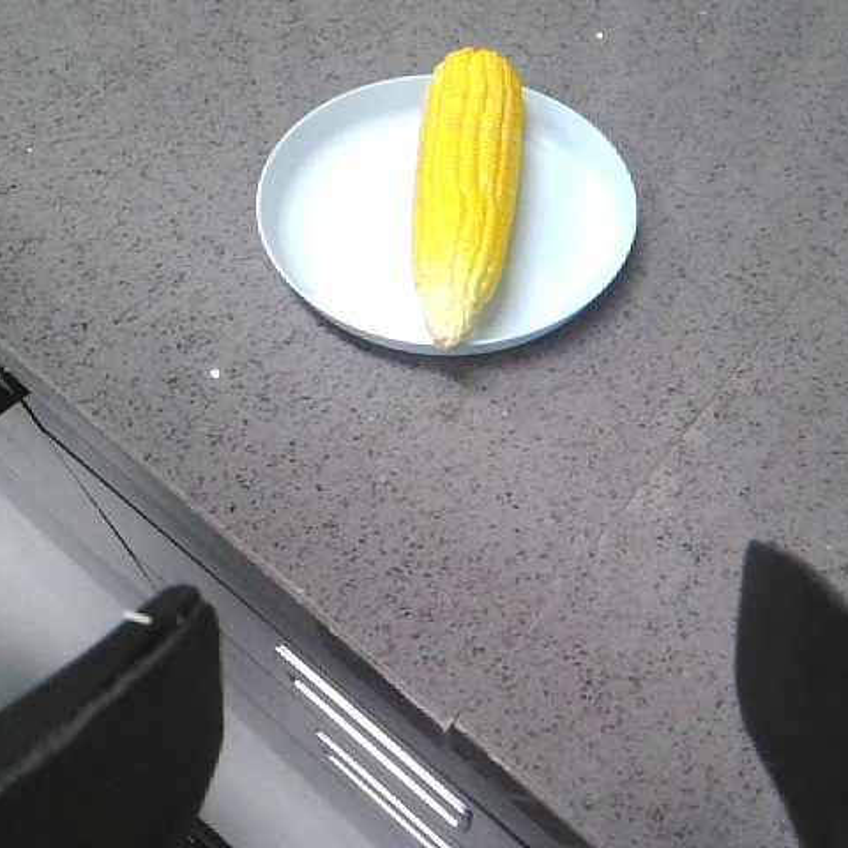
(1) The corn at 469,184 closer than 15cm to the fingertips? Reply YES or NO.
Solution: NO.
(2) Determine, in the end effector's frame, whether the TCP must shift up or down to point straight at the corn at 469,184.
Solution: Up.
